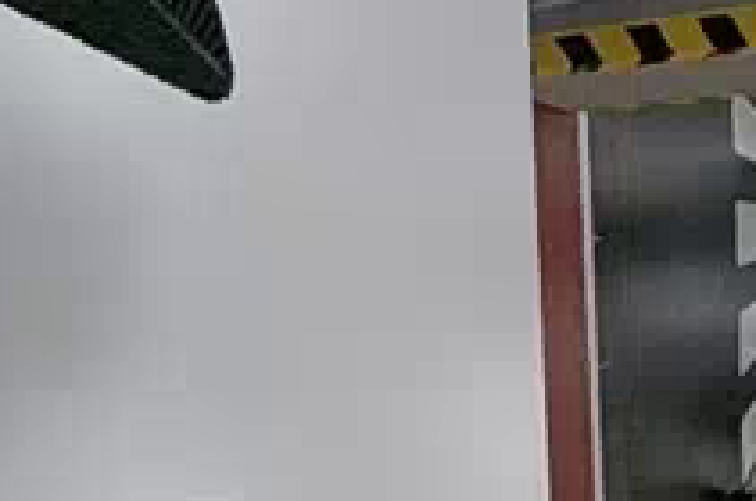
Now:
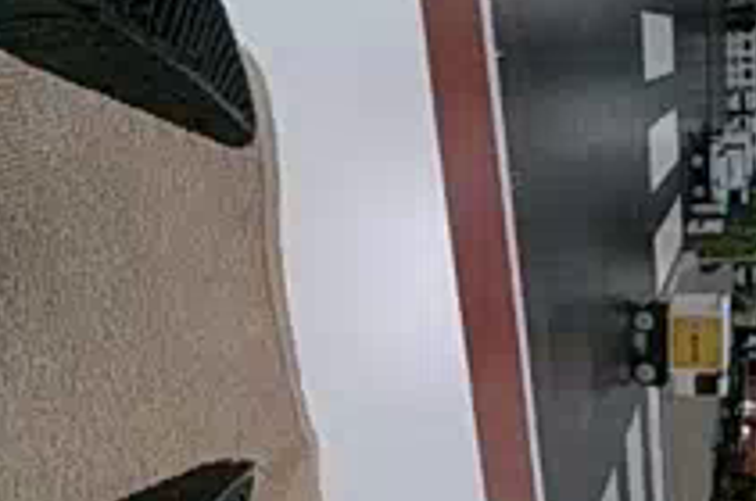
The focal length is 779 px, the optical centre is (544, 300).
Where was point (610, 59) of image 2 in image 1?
[705, 245]
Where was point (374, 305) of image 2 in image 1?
out of view
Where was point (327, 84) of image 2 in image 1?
[449, 333]
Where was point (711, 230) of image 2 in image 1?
out of view
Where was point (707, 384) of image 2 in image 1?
out of view
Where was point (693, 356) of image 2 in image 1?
out of view
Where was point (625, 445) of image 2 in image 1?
out of view
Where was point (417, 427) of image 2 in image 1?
out of view
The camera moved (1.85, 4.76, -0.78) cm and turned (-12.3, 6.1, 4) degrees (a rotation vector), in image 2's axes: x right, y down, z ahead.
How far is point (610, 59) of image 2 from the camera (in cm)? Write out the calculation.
Same point in image 1: (705, 245)
Lens distortion: small
Corrected for the turn = (705, 245) rotated by (12.3, -6.1, -4) degrees = (614, 65)
Disparity in y = 65 - 59 = 6 px, too small to triangulate
Estimated depth ≈ 511.9 cm
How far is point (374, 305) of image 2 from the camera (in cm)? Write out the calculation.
Same point in image 1: out of view, so can't triangulate
Estimated depth ≈ 44.6 cm
